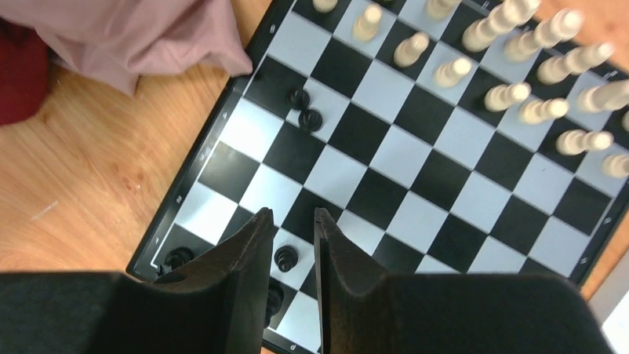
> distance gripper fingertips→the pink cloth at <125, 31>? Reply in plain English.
The pink cloth at <125, 31> is 15.6 centimeters away.
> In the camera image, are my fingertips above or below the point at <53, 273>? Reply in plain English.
In the camera image, the fingertips are above the point at <53, 273>.
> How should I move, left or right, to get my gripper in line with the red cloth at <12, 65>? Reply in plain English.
Left!
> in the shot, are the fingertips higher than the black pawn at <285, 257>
Yes.
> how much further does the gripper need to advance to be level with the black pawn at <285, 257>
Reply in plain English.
The black pawn at <285, 257> is 1.8 centimeters ahead.
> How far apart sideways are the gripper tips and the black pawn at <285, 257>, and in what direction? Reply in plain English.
0.8 centimeters left, more or less.
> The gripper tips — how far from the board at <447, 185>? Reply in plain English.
Roughly 12.7 centimeters.
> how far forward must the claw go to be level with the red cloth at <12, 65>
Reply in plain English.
9.6 centimeters more.
